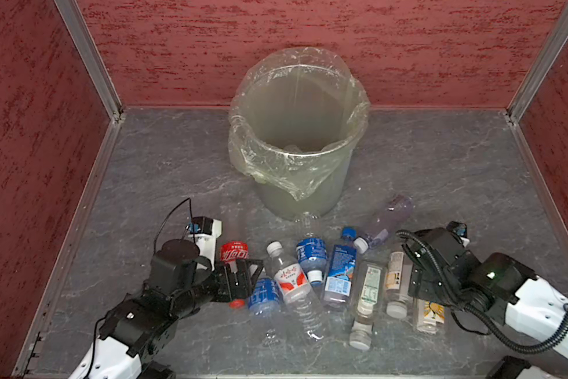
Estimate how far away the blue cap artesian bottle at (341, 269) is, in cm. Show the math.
Real size ≈ 18.3 cm
Opposite edges: (334, 311), (348, 227)
Size in the image = √((348 − 334)² + (311 − 227)²) = 85 px
Focal length ≈ 420 px
Depth = focal length × real size / size in the image = 420 × 18.3 / 85 = 90.4 cm
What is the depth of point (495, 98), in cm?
124.3
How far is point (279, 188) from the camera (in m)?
0.817
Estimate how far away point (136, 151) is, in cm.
115.0
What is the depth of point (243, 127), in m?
0.823
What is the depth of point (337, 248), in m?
0.894
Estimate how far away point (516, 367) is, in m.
0.669
